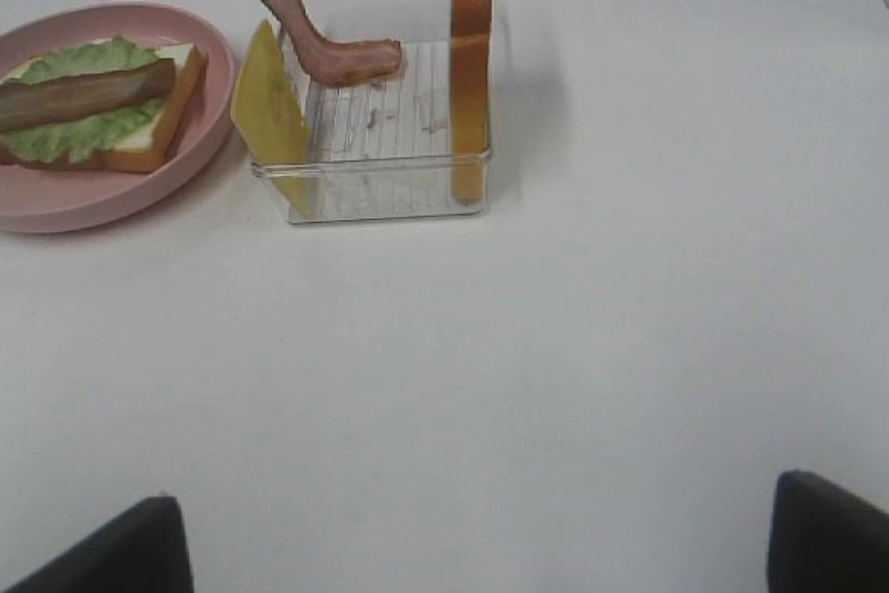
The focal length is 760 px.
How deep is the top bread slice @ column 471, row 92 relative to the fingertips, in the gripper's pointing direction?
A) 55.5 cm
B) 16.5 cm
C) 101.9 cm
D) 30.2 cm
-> D
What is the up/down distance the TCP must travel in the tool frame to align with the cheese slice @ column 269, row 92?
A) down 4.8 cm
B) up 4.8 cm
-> B
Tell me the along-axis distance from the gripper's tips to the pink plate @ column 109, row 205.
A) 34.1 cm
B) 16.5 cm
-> A
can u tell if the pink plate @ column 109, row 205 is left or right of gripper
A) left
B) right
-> A
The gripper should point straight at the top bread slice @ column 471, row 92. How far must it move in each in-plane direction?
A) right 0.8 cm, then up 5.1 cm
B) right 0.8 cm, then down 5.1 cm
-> A
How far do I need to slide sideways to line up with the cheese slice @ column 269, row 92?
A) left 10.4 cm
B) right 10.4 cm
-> A
